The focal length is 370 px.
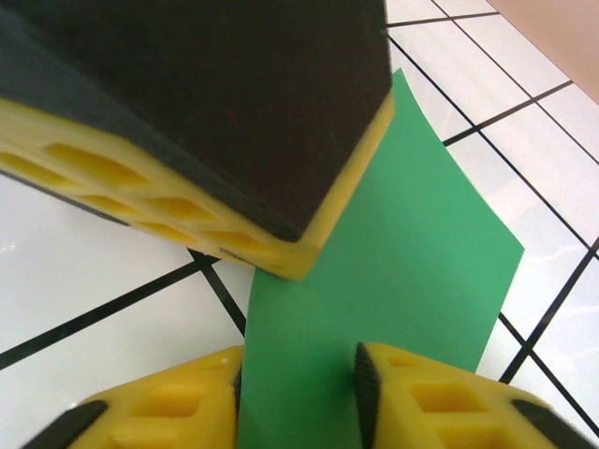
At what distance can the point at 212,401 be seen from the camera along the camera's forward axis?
65 millimetres

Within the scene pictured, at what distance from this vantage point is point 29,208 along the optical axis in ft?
0.37

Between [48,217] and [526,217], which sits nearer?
[48,217]

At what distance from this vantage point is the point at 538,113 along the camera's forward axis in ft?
0.93

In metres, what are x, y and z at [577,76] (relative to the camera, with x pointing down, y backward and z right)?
(-0.148, -0.357, 0.271)

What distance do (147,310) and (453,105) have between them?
223 millimetres

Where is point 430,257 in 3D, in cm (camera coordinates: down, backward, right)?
(1.1, -14.2, 5.0)

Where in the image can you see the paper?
[402,243]

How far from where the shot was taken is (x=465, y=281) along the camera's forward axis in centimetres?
14.9

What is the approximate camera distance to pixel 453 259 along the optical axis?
14.9 cm

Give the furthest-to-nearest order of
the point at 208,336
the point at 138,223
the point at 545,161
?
the point at 545,161 > the point at 208,336 > the point at 138,223

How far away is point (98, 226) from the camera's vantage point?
118 mm

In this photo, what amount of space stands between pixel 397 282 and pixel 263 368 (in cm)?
6.2

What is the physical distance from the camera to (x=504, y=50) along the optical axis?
32.4cm

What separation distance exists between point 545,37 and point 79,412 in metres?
0.47

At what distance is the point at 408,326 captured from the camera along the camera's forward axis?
12.6 centimetres

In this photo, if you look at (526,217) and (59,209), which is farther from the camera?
(526,217)

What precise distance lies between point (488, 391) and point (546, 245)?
0.17 m
